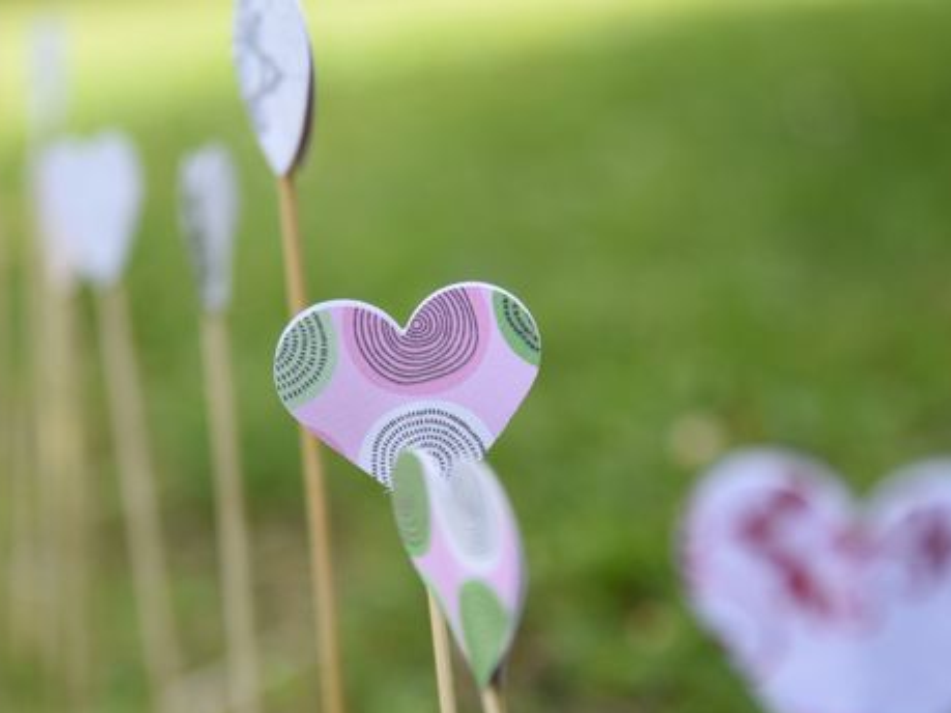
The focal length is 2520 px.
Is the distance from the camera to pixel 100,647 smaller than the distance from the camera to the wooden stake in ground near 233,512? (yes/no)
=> No
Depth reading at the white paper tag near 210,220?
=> ~33.7 inches
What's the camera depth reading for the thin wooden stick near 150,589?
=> ~38.6 inches
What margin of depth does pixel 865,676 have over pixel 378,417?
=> ~7.4 inches
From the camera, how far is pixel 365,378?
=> ~27.4 inches
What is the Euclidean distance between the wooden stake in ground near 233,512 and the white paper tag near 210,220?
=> ~4.3 inches
